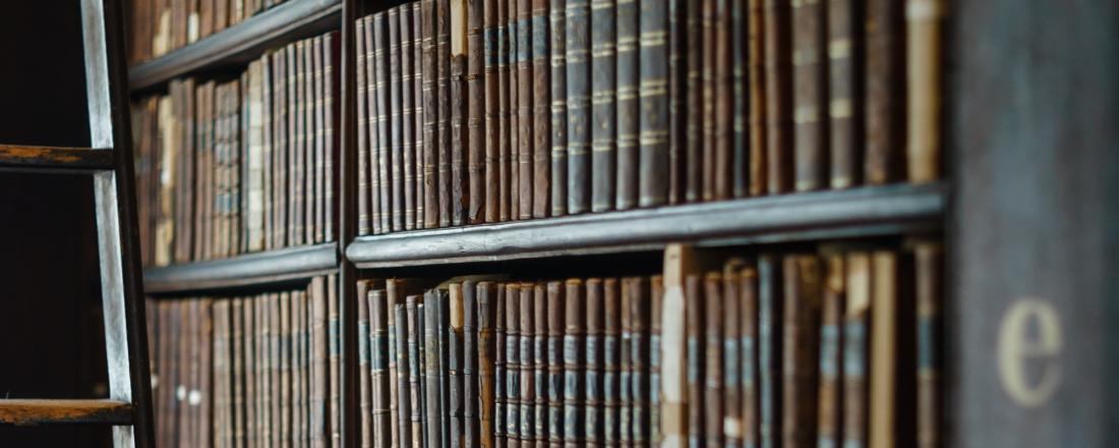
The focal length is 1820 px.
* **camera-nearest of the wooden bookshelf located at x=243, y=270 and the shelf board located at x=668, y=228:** The shelf board
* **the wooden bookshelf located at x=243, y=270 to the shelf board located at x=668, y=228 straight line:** 778 millimeters
